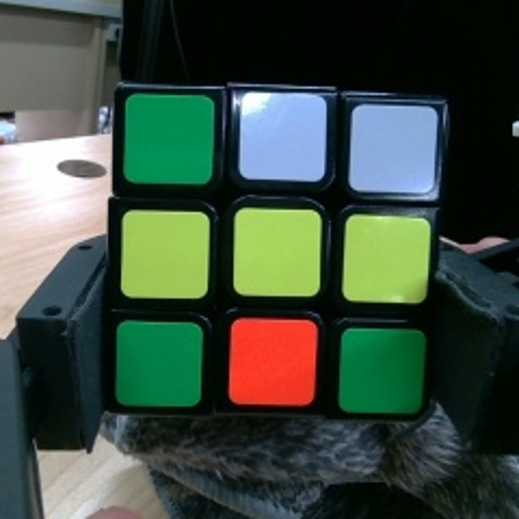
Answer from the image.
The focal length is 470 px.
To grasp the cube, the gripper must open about 5.9 centimetres.
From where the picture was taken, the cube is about 8.4 centimetres away.
